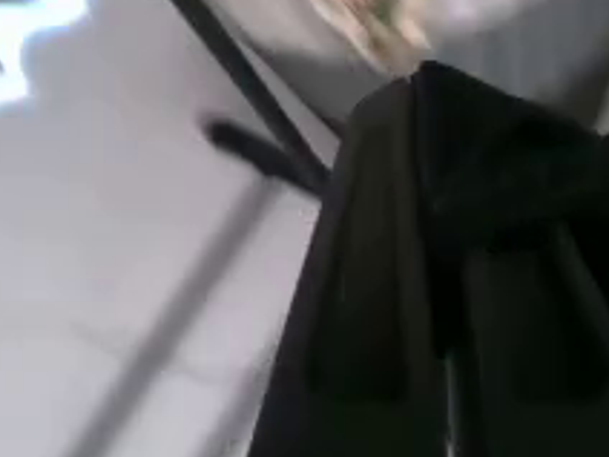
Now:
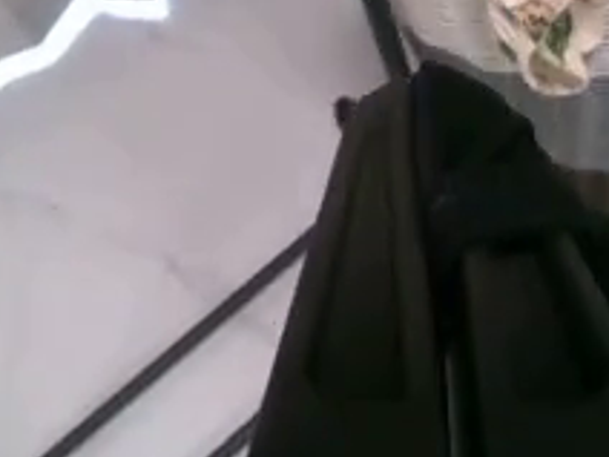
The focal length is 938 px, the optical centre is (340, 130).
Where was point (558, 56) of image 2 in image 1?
[393, 30]
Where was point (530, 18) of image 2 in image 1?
[353, 2]
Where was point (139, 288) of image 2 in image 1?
[61, 368]
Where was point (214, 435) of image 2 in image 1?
out of view
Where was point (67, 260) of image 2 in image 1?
out of view
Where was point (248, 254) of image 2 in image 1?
[147, 304]
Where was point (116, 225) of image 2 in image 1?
[20, 312]
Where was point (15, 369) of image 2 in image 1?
out of view
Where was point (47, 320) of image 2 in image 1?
out of view
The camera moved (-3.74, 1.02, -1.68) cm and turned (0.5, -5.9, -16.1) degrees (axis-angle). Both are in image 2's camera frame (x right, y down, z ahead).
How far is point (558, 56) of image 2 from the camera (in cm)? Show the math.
Match in image 1: (393, 30)
Lens distortion: small
With the camera's turn undone = (393, 30) rotated by (-0.5, 5.9, 16.1) degrees = (514, 69)
Disparity in x = 514 - 558 = -44 px
Pixels from centre = 514 - 340 = 174 px
Depth = (focal length * move right - pixels from centre * move ahead) / disparity = (938 * (-3.74) - 174 * (-1.68)) / (-44) = (-3508.12 - (-292.32)) / (-44) = -3215.8 / (-44) = 73.1 cm
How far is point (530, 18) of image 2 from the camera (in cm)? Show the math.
Match in image 1: (353, 2)
Lens distortion: small
With the camera's turn undone = (353, 2) rotated by (-0.5, 5.9, 16.1) degrees = (483, 31)
Disparity in x = 483 - 530 = -47 px
Pixels from centre = 483 - 340 = 143 px
Depth = (focal length * move right - pixels from centre * move ahead) / disparity = (938 * (-3.74) - 143 * (-1.68)) / (-47) = (-3508.12 - (-240.24)) / (-47) = -3267.88 / (-47) = 69.5 cm
